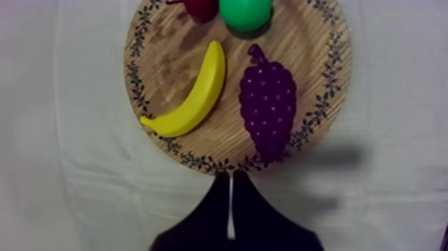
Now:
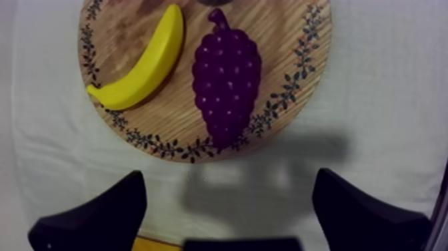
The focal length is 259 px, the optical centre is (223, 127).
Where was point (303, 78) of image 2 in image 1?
[332, 97]
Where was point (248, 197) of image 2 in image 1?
[292, 202]
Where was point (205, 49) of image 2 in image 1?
[249, 81]
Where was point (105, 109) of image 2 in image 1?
[159, 137]
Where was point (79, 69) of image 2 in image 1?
[128, 102]
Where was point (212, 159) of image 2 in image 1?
[260, 172]
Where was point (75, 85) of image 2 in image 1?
[125, 116]
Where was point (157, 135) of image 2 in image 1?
[209, 156]
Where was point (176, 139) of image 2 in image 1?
[227, 158]
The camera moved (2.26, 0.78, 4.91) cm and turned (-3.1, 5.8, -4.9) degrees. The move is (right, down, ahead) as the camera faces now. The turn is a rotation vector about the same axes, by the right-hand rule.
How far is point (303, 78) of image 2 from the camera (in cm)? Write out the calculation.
Match in image 1: (332, 97)
Lens distortion: too large to triangulate
Depth by eye ~ 25.8 cm
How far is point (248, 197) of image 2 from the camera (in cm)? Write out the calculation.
Match in image 1: (292, 202)
Lens distortion: too large to triangulate
Depth by eye ~ 30.7 cm
